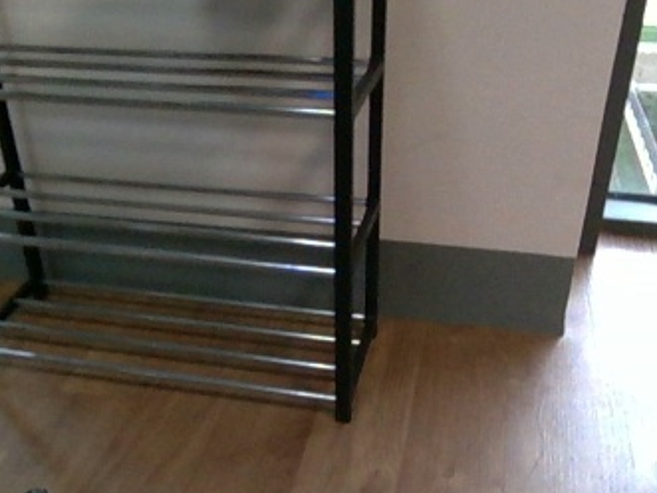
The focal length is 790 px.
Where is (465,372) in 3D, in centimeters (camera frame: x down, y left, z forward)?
(15.9, -17.2, 98.5)

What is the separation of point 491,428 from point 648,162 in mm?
640

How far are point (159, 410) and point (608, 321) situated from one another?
614 millimetres

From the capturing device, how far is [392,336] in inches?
41.76

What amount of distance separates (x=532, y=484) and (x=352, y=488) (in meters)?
0.19

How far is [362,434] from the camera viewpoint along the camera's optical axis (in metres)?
0.88

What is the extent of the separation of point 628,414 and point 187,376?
0.52m

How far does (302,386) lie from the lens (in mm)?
940

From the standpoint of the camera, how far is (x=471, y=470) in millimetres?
823

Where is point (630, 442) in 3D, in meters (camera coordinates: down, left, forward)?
(0.217, -0.336, 0.862)

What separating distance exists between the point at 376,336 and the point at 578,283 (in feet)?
1.10

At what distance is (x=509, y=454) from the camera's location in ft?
2.77

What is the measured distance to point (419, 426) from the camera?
89.2 cm

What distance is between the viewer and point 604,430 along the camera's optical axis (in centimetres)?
88.3

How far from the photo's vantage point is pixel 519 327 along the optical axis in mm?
1058

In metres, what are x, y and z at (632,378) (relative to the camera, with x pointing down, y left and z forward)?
(0.164, -0.375, 0.967)

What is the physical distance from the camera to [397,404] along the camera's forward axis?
0.93m

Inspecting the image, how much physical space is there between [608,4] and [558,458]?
1.591 feet
